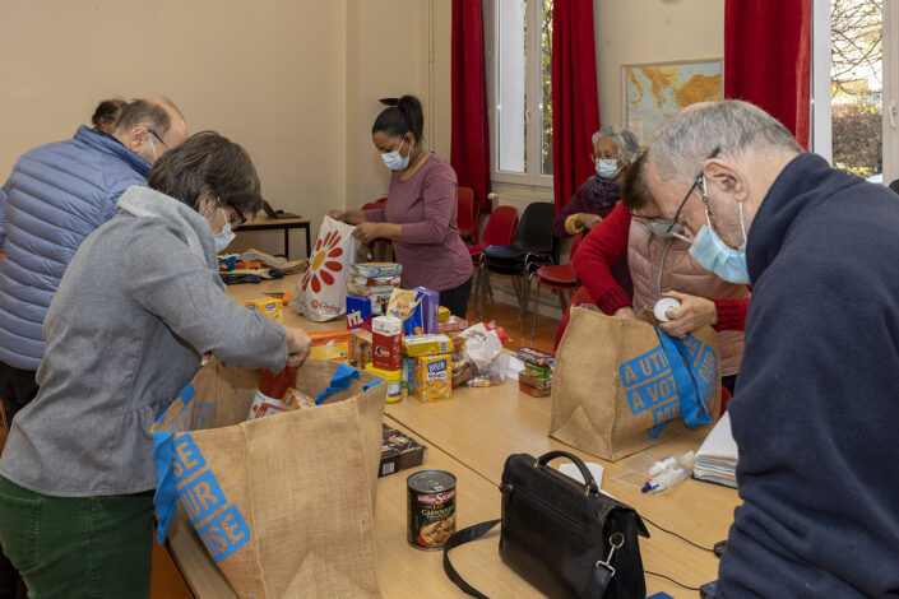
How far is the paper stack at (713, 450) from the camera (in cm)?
166.3
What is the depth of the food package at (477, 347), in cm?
236.1
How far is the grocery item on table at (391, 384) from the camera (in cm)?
218.8
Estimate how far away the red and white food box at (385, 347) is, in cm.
218.8
